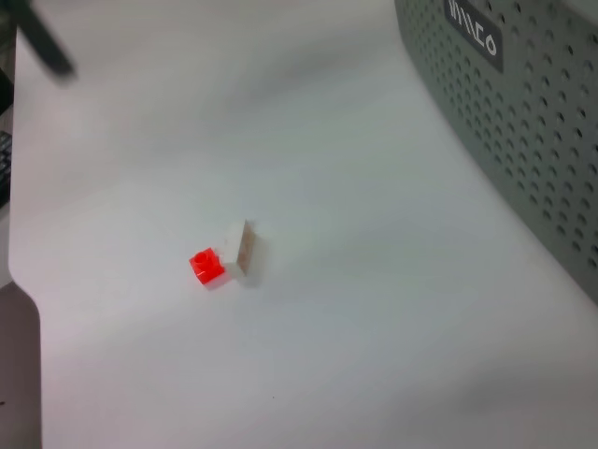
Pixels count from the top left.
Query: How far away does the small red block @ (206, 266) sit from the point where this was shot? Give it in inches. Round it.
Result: It's about 13 inches away.
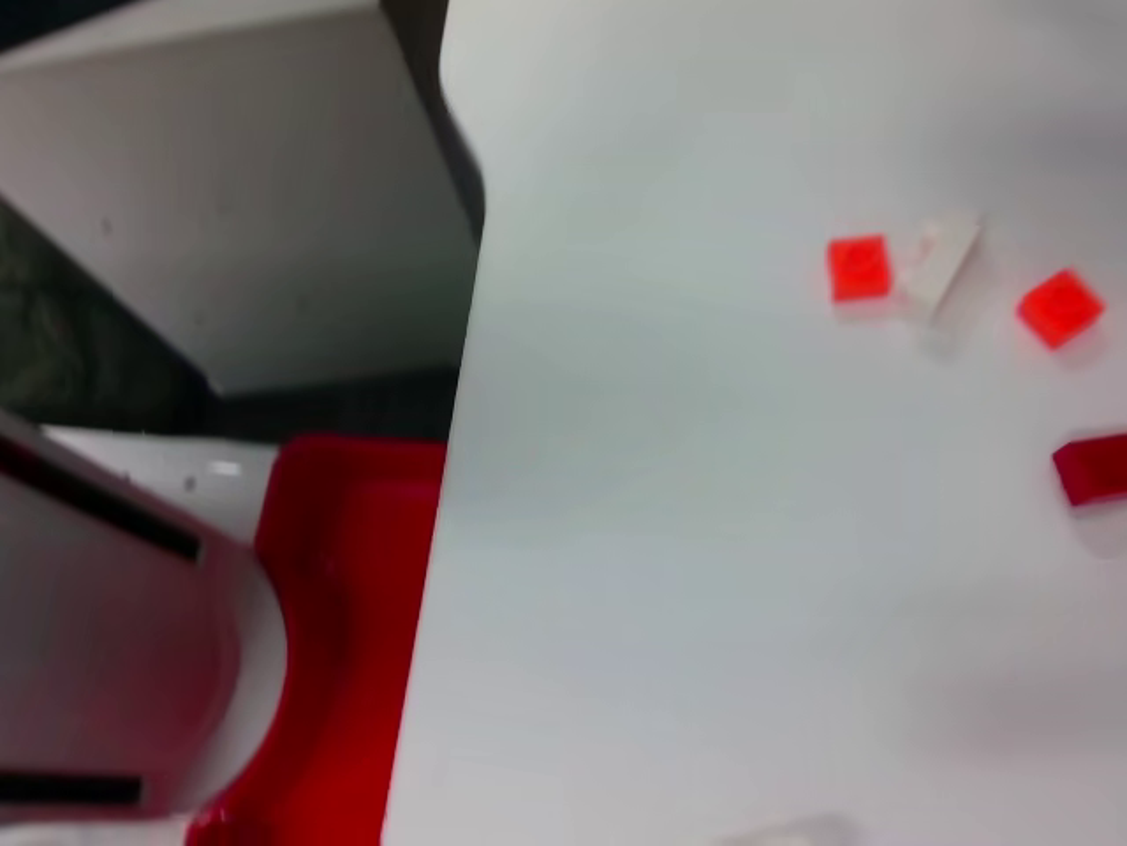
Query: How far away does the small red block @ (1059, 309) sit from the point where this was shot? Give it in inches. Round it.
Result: It's about 12 inches away.
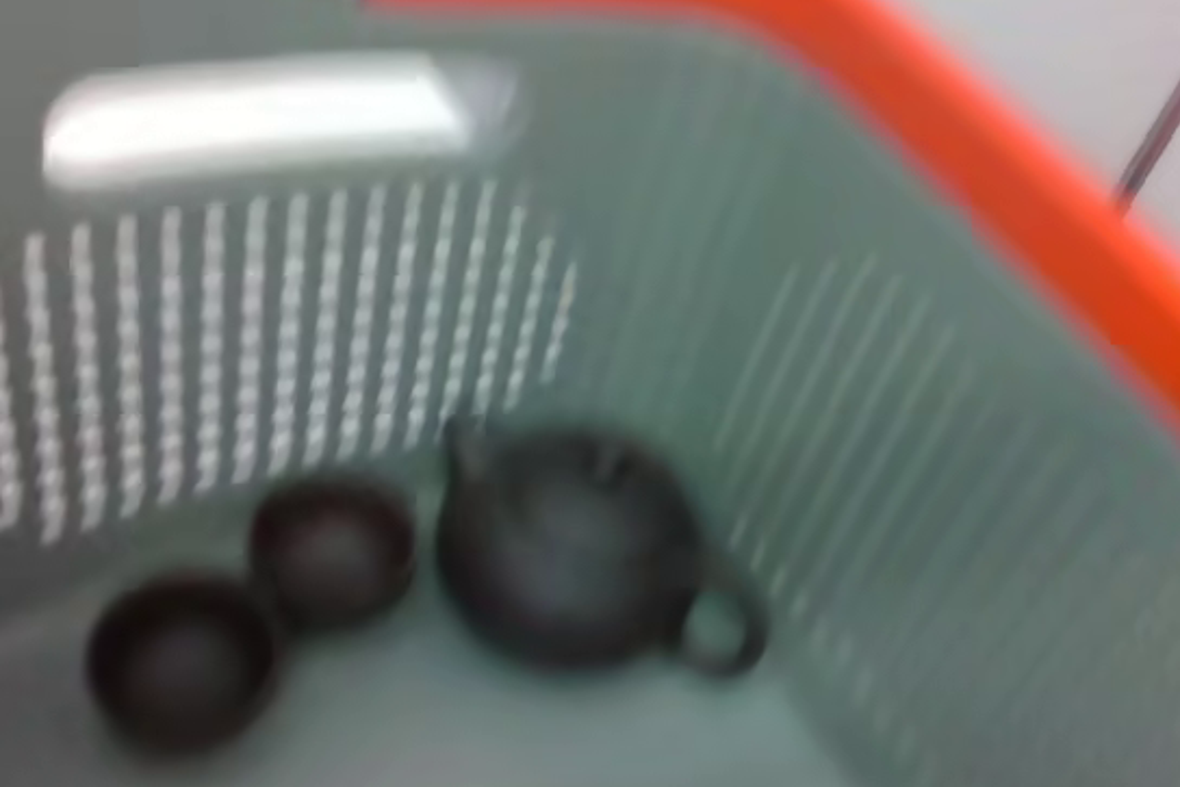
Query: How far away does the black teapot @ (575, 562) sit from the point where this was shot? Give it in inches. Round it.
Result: It's about 15 inches away.
